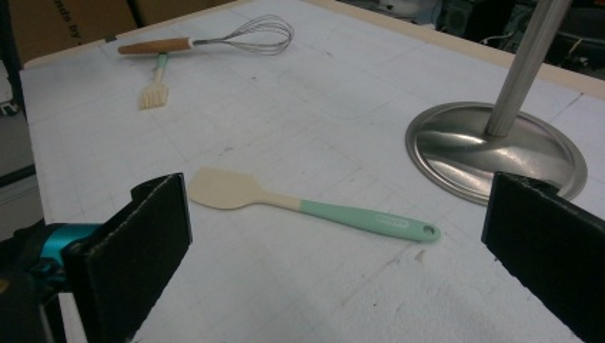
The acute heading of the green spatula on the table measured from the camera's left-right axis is 15 degrees.
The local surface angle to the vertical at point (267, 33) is 90 degrees.
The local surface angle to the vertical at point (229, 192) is 89 degrees.
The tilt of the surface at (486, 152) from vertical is 81 degrees.
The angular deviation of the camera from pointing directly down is 46 degrees.
